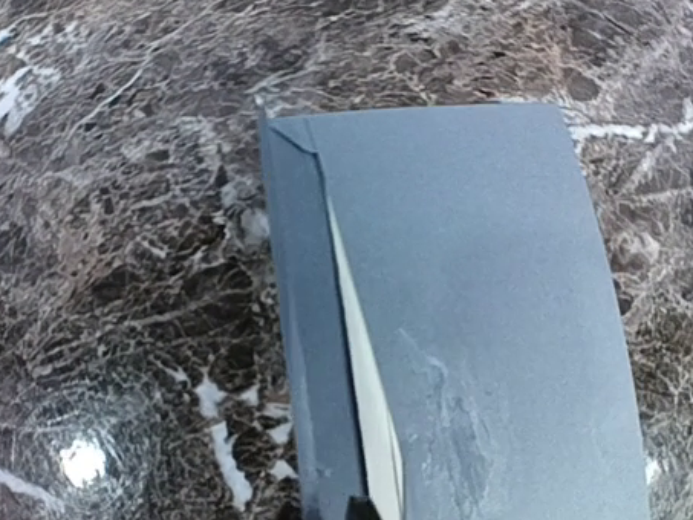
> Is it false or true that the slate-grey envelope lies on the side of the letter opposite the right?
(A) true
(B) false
(B)
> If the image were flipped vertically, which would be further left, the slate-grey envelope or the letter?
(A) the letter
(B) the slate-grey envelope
(A)
